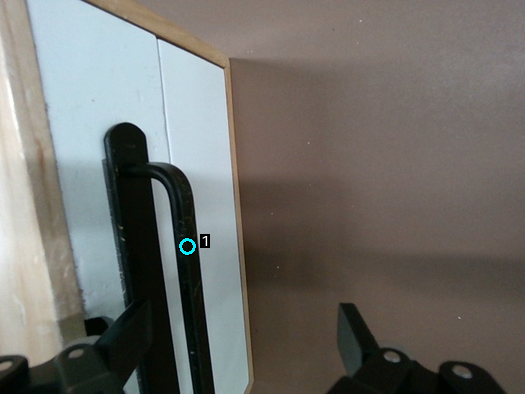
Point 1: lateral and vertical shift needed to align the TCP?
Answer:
Left by 0.029 metres; up by 0.039 metres
